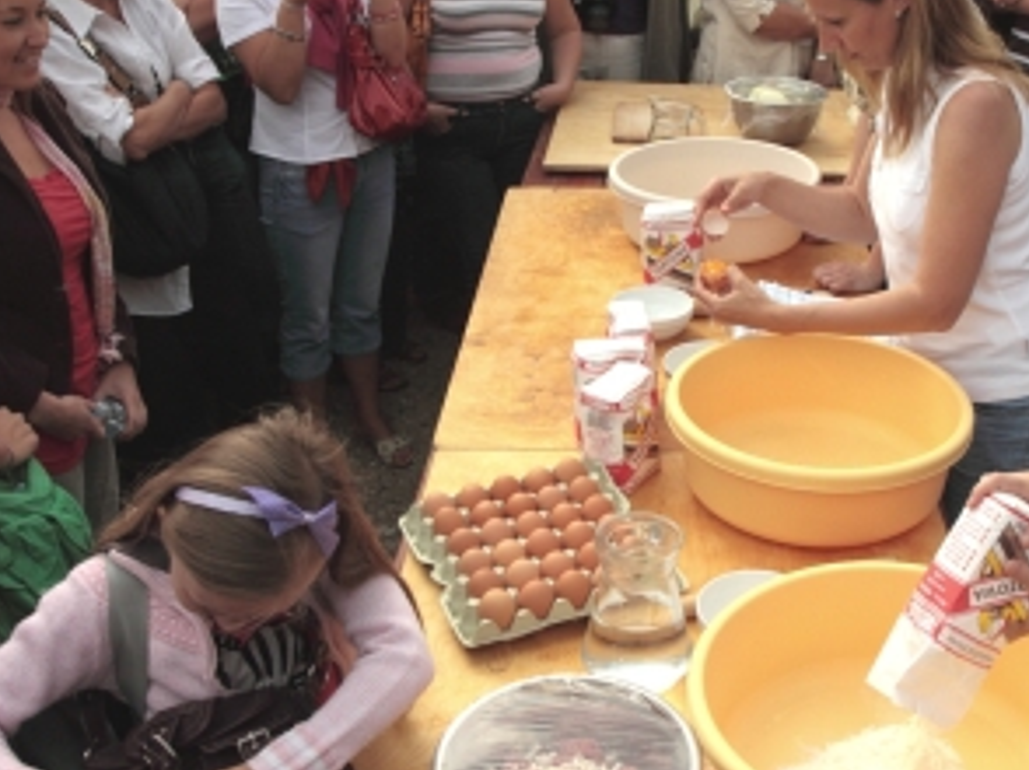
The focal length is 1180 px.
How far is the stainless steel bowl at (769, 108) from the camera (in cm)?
352.9
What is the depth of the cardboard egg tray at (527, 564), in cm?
173.3
